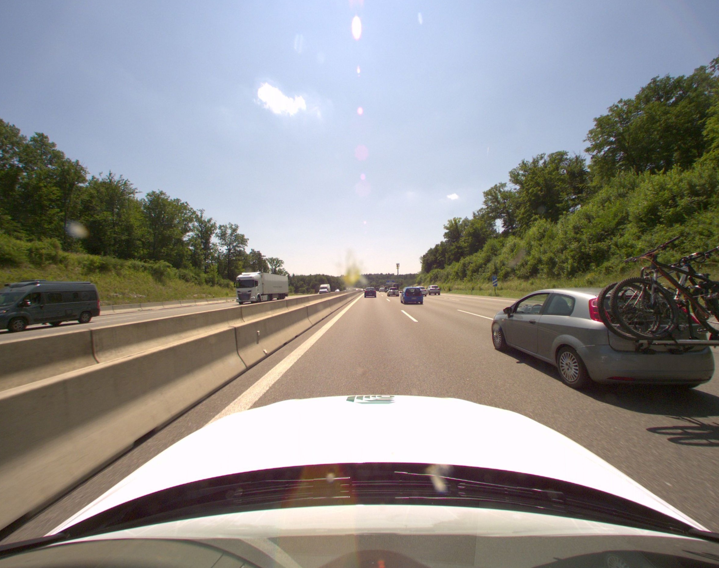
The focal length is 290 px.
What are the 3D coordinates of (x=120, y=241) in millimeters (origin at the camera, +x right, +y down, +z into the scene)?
(-47324, -8291, 59730)

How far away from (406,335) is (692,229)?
2663 centimetres

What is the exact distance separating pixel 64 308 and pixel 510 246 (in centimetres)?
5301

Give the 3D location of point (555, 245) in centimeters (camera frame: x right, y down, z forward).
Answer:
(2327, -446, 3427)

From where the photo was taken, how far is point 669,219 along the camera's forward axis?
2312cm

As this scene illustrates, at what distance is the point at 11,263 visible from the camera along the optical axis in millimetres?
30483

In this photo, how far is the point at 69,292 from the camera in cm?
1793

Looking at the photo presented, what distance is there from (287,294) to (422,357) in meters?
48.1

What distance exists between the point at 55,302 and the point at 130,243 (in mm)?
53754

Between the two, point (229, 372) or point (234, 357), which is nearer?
point (229, 372)

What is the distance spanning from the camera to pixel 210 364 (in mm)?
4616

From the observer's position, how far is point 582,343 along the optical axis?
4.00 meters

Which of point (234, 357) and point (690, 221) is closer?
point (234, 357)

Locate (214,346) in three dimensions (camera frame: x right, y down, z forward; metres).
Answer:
(-2.31, 0.99, 4.78)

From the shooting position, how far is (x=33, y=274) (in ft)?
103

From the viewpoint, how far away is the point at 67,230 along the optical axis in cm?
4868

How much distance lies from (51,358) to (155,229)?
2715 inches

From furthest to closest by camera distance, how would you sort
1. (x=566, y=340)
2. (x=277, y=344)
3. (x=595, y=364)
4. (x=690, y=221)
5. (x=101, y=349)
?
(x=690, y=221) > (x=277, y=344) > (x=101, y=349) > (x=566, y=340) > (x=595, y=364)

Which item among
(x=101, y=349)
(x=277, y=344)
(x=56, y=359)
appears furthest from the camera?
(x=277, y=344)

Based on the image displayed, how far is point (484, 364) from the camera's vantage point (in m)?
5.50

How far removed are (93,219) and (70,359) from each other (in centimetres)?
6336

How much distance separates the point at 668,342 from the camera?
9.54 feet

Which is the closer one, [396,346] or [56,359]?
[56,359]
